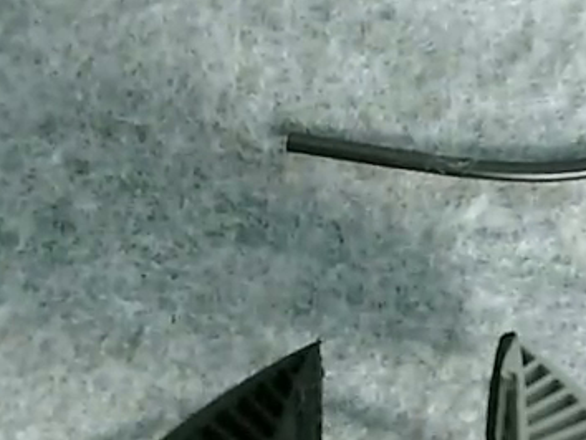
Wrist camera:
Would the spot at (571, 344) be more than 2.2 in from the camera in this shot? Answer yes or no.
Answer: yes
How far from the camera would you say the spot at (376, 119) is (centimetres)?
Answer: ~13.1 cm
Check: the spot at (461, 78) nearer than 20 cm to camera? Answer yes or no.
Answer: yes
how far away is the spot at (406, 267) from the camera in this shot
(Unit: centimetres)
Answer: ~13.2 cm
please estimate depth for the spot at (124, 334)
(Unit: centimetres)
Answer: ~13.8 cm
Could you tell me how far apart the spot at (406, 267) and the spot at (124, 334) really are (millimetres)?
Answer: ~53 mm
